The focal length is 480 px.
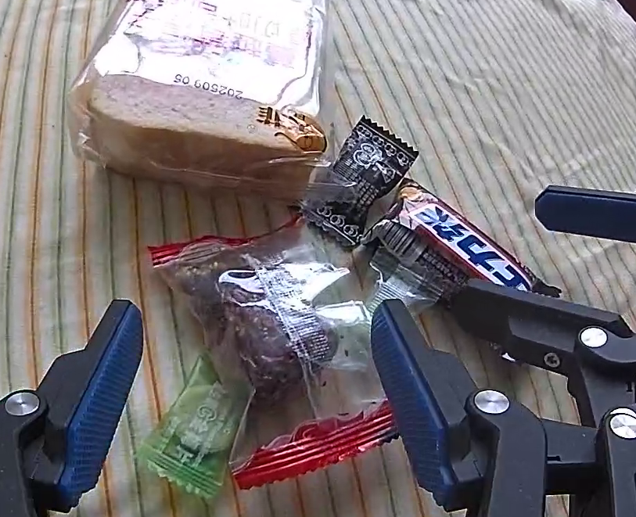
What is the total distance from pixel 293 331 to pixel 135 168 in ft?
0.259

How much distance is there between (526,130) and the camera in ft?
0.745

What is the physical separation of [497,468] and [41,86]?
206 millimetres

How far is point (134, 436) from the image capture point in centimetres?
12.7

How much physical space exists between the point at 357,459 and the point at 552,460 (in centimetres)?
7.7

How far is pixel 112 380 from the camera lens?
0.301 feet

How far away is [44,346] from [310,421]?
0.274 feet

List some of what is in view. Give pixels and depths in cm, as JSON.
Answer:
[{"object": "black wrapper", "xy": [360, 173], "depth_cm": 17.8}]

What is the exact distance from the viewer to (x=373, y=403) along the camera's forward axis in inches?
5.10

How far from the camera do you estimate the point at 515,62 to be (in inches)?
9.93

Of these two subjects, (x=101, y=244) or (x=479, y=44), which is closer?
(x=101, y=244)

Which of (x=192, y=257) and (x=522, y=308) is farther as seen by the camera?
(x=192, y=257)

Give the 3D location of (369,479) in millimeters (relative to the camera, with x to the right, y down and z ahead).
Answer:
(17, 69, 138)

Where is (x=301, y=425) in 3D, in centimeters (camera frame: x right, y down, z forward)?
(-0.3, 4.5, 12.4)

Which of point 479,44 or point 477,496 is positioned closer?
point 477,496

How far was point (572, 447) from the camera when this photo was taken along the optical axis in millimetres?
75

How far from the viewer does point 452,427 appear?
7.8 cm

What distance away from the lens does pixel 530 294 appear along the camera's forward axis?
13.0 centimetres
